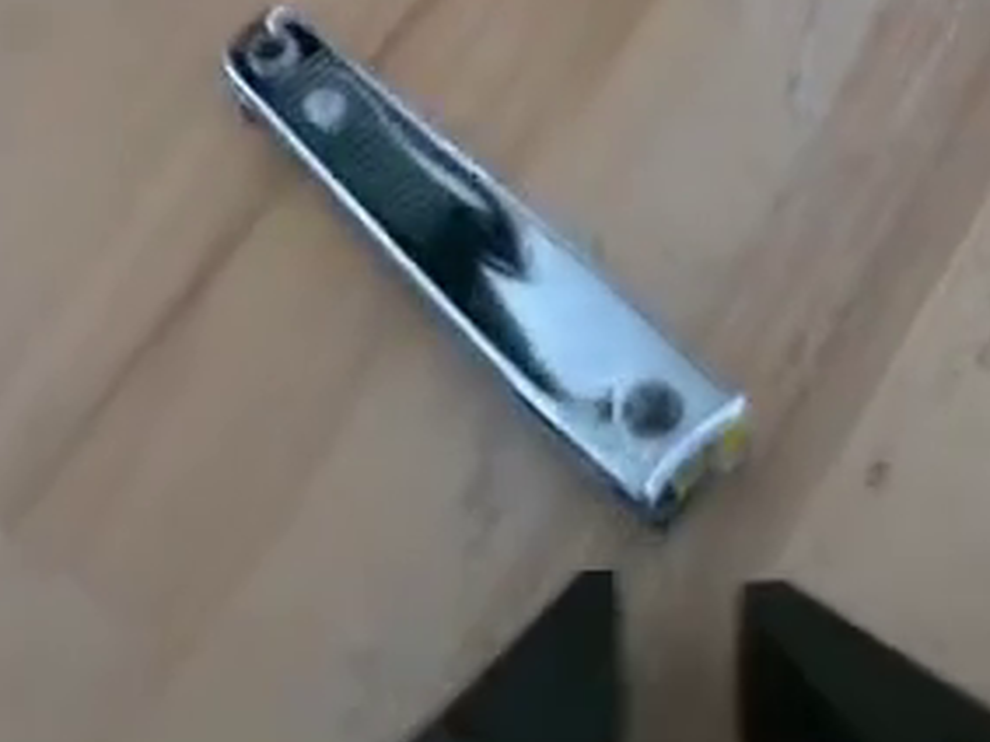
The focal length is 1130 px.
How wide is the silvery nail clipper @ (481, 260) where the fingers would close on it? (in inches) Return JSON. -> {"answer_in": 0.6}
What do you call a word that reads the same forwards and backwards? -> A palindrome
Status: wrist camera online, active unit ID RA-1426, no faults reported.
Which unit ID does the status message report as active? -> RA-1426
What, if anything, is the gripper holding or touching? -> The gripper isn't holding anything, as its dark jaws are open and empty.
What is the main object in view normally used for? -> It is normally used for trimming fingernails or toenails.
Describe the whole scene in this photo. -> A shiny, silvery nail clipper lies diagonally on a light brown wooden surface with visible grain. Two dark, blurry gripper jaws come in from the bottom edge.
